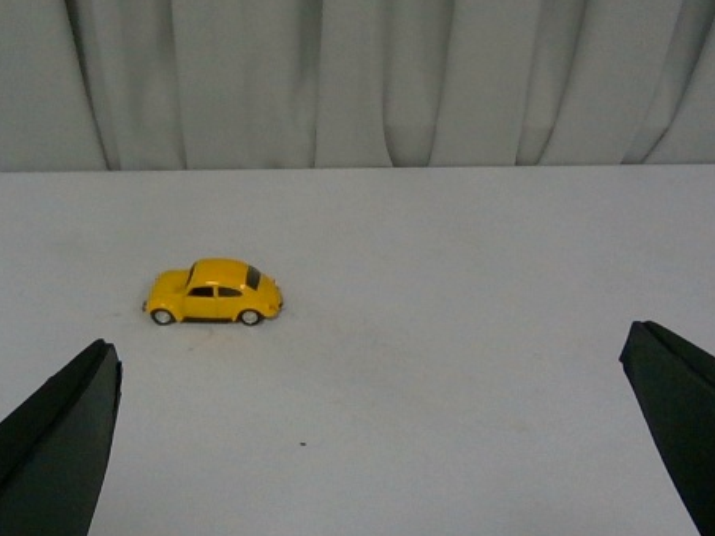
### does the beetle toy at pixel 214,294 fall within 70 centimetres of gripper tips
Yes

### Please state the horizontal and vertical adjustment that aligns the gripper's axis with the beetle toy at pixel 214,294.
6.7 centimetres left and 21.7 centimetres down

